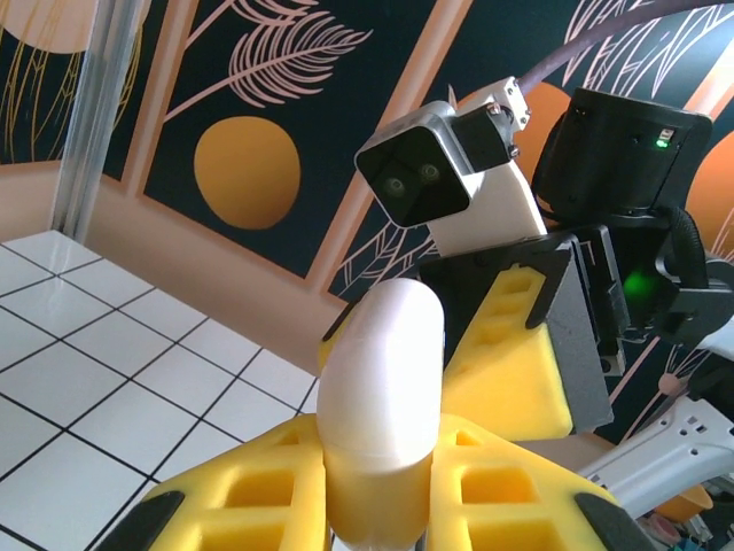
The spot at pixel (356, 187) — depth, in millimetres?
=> approx. 693 millimeters
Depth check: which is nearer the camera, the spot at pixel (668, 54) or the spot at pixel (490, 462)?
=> the spot at pixel (490, 462)
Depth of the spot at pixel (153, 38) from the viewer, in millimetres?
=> approx. 669 millimeters
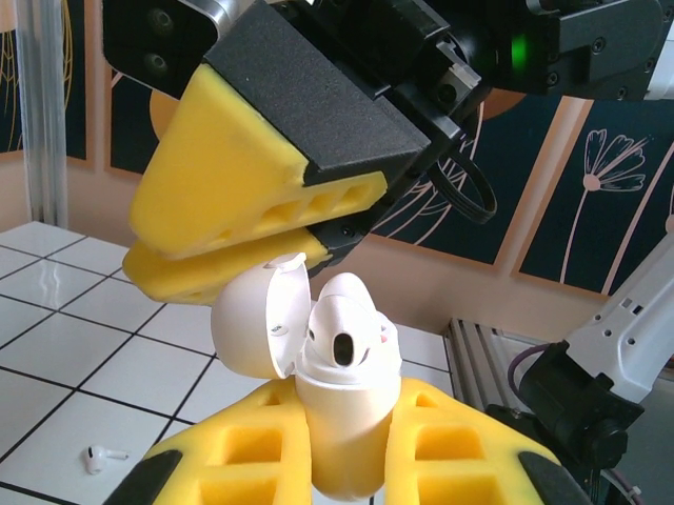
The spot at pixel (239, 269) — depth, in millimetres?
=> approx. 125 millimeters
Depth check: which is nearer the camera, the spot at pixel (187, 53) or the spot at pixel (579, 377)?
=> the spot at pixel (187, 53)
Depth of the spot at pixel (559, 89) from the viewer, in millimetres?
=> approx. 193 millimeters
